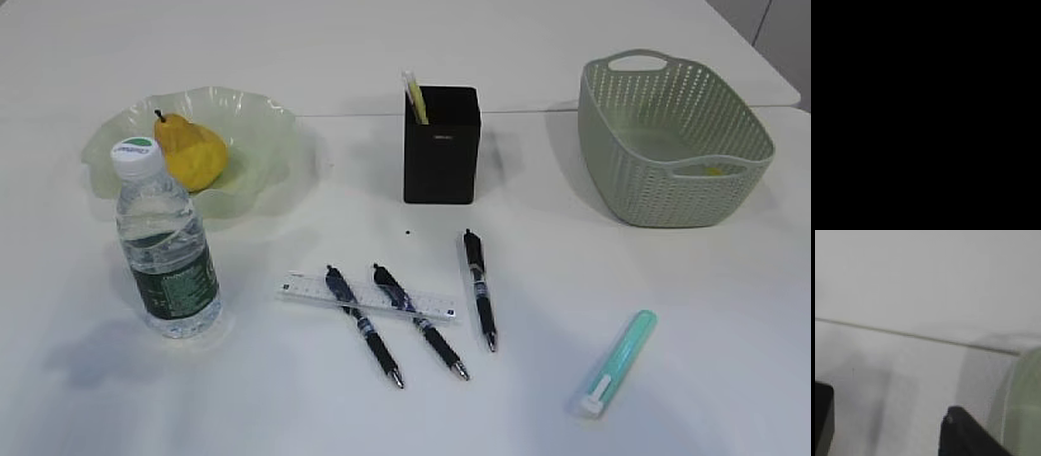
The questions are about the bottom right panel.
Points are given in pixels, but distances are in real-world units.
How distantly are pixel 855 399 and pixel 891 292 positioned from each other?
0.428ft

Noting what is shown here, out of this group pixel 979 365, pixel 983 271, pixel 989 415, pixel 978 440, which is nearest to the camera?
pixel 978 440

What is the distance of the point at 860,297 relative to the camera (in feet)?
1.523

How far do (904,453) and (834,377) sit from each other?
9.8 cm

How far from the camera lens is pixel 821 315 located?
44.7cm

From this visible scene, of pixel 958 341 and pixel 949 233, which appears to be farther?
pixel 949 233

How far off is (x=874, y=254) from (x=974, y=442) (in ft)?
1.384

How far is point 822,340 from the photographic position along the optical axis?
0.433m

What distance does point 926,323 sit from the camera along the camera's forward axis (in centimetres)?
46.2

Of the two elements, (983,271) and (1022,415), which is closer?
(1022,415)

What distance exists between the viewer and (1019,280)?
1.664ft

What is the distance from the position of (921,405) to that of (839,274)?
6.83 inches

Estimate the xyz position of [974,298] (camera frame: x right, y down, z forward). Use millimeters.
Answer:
(50, -49, 486)

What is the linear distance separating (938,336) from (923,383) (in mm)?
57

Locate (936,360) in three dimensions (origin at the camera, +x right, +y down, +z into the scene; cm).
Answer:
(0.8, 1.7, 44.4)

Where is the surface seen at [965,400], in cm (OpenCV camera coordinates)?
(3.6, 5.5, 42.9)

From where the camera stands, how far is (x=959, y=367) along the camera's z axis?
1.457 ft

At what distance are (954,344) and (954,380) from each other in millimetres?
41

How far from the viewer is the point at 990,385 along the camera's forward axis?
442 millimetres

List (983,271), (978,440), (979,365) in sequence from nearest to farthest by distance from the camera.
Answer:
(978,440) → (979,365) → (983,271)

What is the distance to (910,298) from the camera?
0.474 m

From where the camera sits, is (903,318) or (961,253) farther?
(961,253)

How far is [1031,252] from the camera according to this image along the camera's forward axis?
1.738 ft
